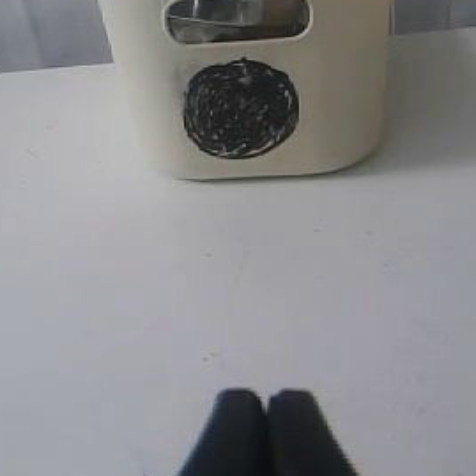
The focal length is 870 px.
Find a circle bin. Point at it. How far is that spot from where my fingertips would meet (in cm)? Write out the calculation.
Where the fingertips would meet: pixel (265, 452), depth: about 12.0 cm
Circle bin: pixel (243, 101), depth: about 49.2 cm
Ahead = object depth - fingertip depth = 49.2 - 12.0 = 37.2 cm
Right of the fingertips: about -0.7 cm
Down from the fingertips: about -9.9 cm
Straight-line distance = sqrt(ahead^2 + right^2 + down^2) = sqrt(37.2^2 + (-0.7)^2 + (-9.9)^2) = 38.5 cm
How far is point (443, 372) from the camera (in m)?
0.372
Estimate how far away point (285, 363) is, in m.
0.386
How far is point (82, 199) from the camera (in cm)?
53.3
